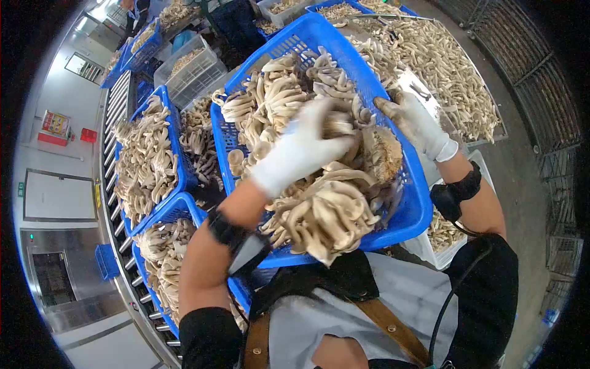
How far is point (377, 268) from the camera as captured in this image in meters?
0.240

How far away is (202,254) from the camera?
0.219 m

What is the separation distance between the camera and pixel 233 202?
0.751 feet

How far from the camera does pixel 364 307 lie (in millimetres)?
189

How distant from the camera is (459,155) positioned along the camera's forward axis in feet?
0.698

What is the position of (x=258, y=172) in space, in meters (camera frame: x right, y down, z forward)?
(-0.053, -0.023, 0.229)

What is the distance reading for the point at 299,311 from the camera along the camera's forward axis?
0.711 ft

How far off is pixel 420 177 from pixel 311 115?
199 millimetres

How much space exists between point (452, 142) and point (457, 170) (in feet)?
0.149

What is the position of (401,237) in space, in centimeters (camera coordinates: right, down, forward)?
(17.4, 8.1, 28.8)

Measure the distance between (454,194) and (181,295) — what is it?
44.3 centimetres

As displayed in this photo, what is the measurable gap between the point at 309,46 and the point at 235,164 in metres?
0.407

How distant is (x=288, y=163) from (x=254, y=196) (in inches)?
2.25

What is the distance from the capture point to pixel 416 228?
27.4 centimetres

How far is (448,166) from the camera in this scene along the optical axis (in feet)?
0.772

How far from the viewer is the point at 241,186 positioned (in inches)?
9.09

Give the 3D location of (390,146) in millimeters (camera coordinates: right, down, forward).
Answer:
(143, -71, 274)
